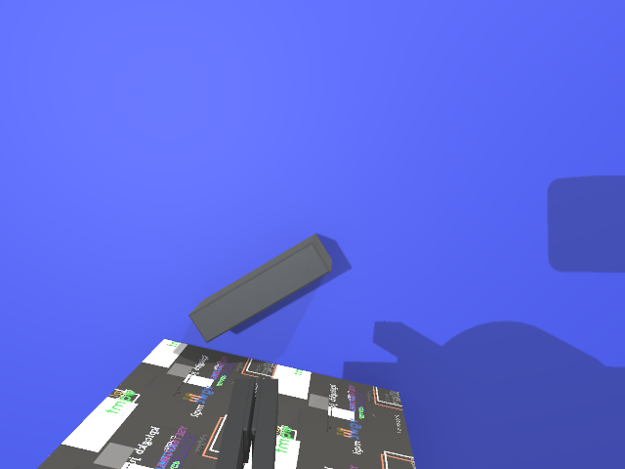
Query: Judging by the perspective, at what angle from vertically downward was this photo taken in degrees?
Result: approximately 10 deg
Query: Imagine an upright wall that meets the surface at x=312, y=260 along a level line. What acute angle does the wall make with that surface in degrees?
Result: approximately 90 deg
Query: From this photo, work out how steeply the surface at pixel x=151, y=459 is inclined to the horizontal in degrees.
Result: approximately 90 deg
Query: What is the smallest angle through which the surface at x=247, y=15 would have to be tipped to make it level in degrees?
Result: approximately 0 deg
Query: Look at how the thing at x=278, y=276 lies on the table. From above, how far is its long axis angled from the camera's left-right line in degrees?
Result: approximately 31 deg
